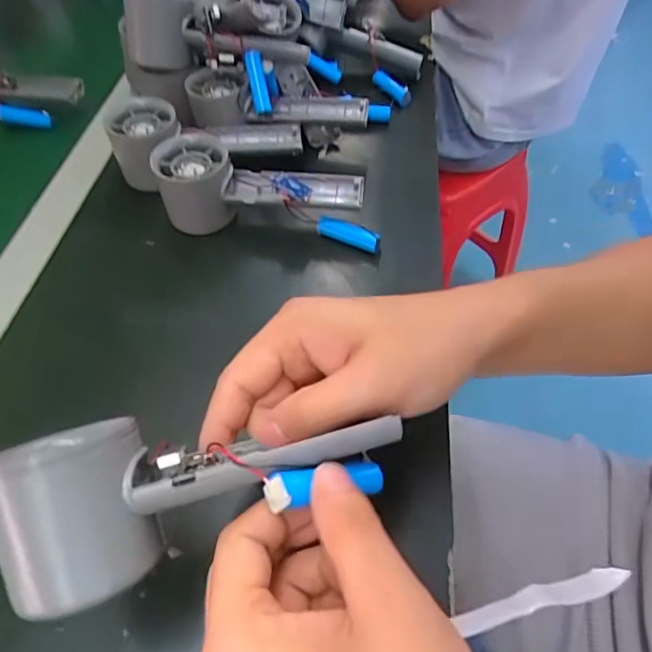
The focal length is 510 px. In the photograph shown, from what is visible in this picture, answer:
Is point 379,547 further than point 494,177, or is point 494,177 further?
point 494,177

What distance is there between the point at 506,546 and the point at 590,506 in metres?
0.090

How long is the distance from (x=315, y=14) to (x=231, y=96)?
14.1cm

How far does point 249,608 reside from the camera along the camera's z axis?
166 mm

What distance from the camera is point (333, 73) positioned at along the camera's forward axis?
52.6cm

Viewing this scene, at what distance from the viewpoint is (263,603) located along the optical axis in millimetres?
169

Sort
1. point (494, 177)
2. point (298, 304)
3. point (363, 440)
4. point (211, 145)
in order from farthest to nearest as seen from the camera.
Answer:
point (494, 177) > point (211, 145) > point (298, 304) > point (363, 440)

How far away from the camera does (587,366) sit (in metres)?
0.327

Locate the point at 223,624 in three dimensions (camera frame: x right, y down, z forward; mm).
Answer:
(-33, 96, 164)

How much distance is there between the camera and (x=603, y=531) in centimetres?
48.2

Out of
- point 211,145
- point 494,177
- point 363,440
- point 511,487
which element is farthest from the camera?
point 494,177

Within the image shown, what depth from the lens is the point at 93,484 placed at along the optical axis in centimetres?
18.4

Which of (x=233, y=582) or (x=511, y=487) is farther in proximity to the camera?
(x=511, y=487)

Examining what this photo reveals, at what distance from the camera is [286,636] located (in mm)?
157

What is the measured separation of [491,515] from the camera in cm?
50.4

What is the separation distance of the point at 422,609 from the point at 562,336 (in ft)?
0.612

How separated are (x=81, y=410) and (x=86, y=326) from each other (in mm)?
59

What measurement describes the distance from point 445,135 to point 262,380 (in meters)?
0.637

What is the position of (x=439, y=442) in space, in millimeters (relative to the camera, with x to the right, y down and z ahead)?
(62, 63, 279)

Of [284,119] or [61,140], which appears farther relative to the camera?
[61,140]

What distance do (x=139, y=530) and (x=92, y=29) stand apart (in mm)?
785

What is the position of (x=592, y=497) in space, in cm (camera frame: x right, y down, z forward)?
(25.8, 16.6, 49.6)

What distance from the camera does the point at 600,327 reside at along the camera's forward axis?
303mm
